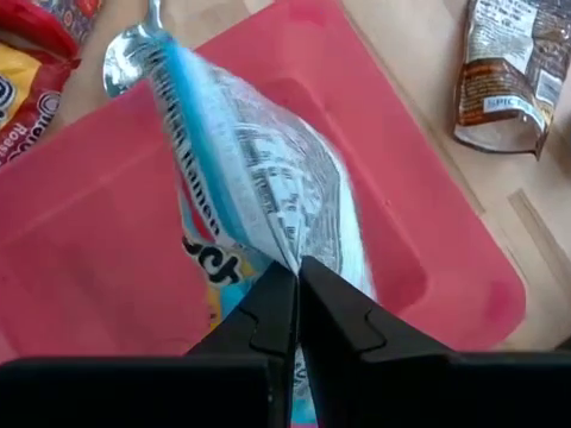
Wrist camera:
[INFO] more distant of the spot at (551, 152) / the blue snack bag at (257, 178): spot at (551, 152)
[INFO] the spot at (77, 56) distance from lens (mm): 214
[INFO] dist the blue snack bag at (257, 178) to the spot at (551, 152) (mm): 247
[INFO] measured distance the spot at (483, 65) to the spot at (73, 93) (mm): 251
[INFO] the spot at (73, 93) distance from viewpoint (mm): 230
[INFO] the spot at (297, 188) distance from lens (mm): 104
